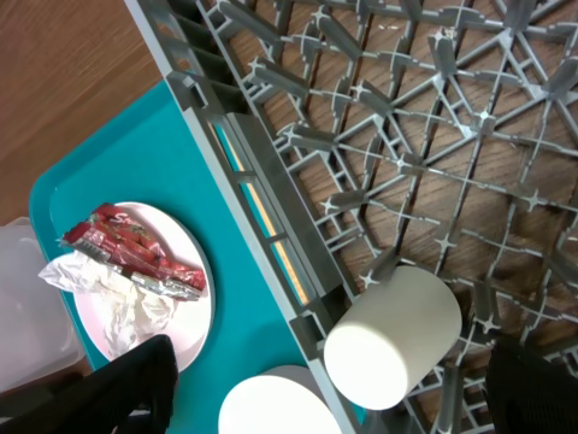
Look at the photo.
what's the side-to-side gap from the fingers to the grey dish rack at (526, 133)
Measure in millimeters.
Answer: Looks like 140 millimeters right.
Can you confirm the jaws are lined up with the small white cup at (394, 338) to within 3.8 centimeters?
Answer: no
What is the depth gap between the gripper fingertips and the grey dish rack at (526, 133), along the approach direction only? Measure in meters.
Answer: I'd say 0.209 meters.
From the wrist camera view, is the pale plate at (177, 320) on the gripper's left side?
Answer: yes
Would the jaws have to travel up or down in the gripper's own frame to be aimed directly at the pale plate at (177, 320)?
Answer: The gripper should go down.
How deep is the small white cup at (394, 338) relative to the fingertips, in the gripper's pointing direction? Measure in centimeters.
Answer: 10.4 centimeters.
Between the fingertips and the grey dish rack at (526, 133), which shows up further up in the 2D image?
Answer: In the 2D image, the grey dish rack at (526, 133) appears further up.
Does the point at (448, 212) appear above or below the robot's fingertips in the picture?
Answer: The point at (448, 212) appears above the robot's fingertips in the picture.
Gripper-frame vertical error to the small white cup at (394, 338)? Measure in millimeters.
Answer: Shift 87 millimeters down.
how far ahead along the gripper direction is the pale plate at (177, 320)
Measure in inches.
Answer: 9.9 inches more.
